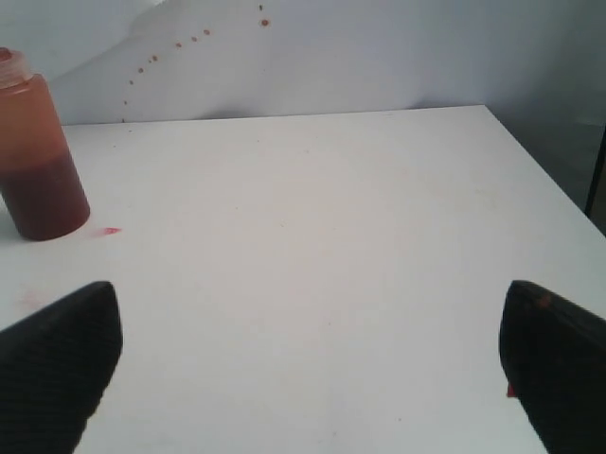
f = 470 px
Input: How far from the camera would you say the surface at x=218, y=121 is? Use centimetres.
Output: 72.4 cm.
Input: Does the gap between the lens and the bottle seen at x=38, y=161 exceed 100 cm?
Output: No.
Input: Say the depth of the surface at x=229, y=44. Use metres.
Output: 0.677 m.
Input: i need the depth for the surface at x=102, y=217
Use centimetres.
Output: 50.1 cm.
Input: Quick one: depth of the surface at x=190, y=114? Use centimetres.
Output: 73.2 cm.
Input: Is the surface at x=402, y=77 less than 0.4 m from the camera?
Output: No.
